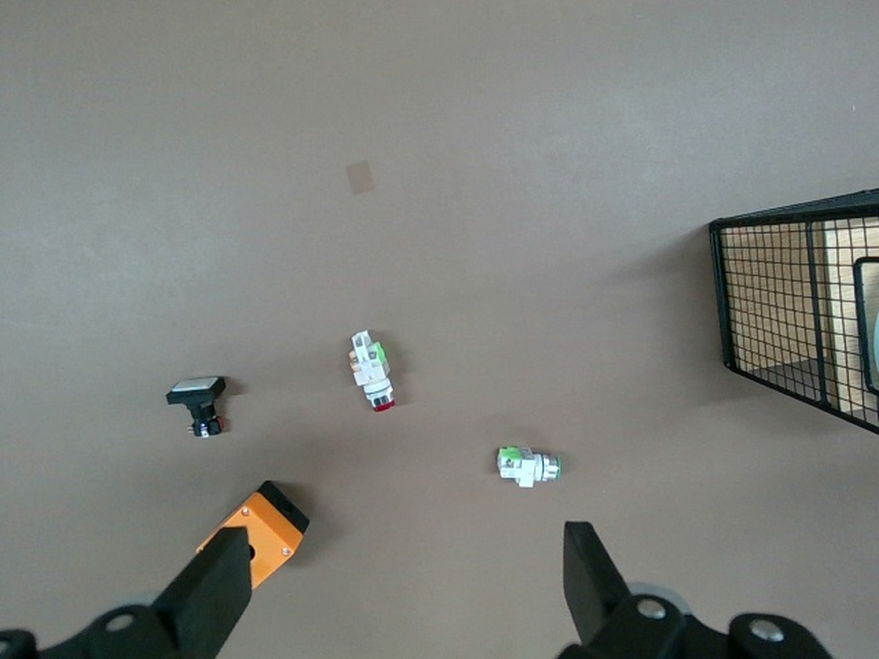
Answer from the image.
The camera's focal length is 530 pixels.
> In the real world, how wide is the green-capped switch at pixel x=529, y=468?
1.6 in
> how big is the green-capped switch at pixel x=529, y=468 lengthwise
2.7 in
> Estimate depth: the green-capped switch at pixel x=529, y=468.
21.6 in
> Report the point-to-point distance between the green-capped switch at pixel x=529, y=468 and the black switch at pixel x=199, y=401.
13.7 in
